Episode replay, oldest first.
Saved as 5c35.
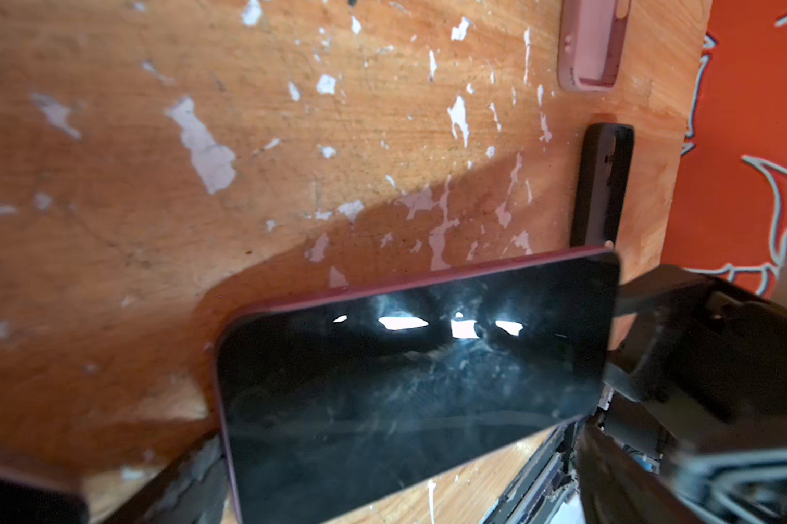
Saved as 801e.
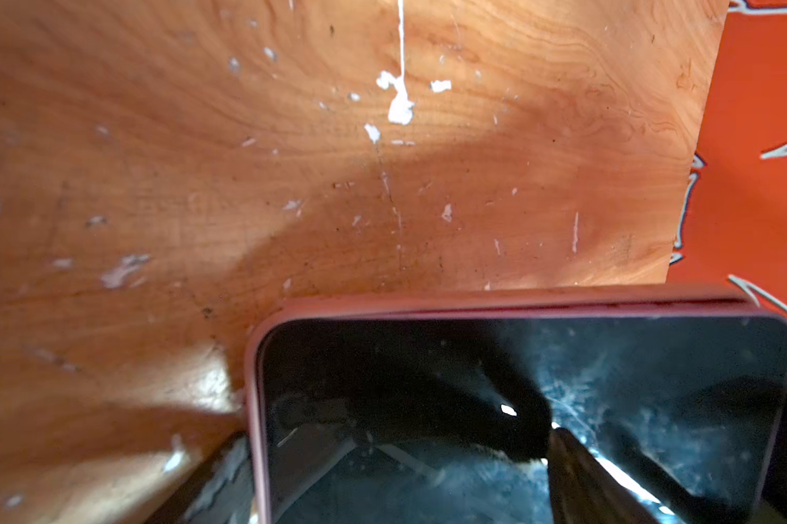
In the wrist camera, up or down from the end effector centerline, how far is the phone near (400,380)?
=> About 2 centimeters up.
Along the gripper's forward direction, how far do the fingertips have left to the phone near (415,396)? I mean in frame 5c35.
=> It's 2 centimeters.
